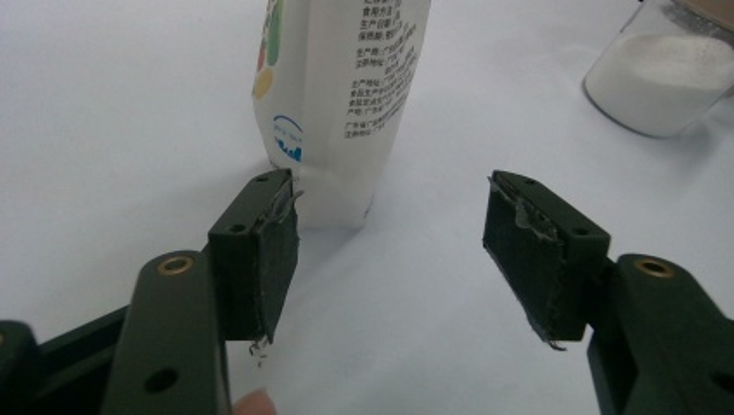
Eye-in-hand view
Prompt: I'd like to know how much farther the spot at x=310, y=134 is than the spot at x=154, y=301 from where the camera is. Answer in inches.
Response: 2.1 inches

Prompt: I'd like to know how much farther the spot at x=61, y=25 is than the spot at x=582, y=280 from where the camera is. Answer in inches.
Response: 4.8 inches

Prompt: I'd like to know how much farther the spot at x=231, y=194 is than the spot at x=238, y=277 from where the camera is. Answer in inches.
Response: 3.2 inches

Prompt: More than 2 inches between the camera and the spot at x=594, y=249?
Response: Yes

